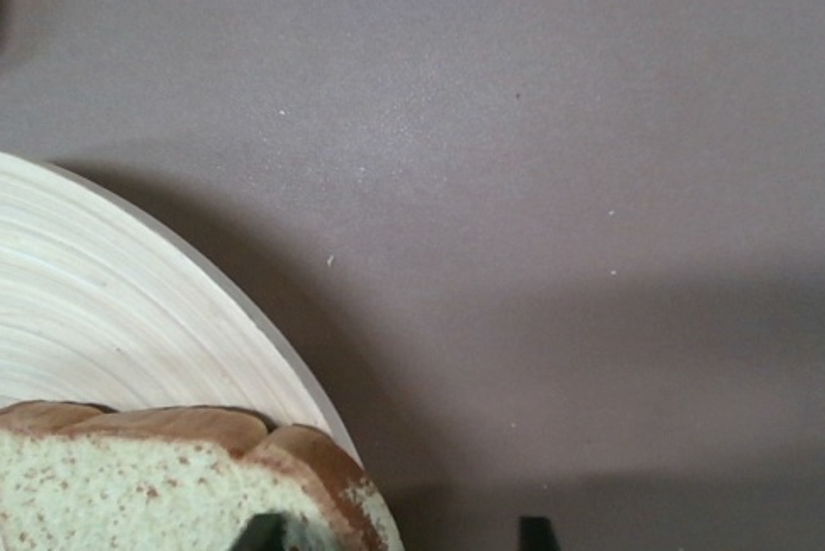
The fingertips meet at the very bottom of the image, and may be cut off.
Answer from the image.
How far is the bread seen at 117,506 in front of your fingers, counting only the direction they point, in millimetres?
9 mm.
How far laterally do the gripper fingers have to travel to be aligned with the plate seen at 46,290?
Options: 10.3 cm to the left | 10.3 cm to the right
10.3 cm to the left
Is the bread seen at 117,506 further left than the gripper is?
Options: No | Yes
Yes
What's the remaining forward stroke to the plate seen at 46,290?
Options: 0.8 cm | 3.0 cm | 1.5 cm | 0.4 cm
3.0 cm
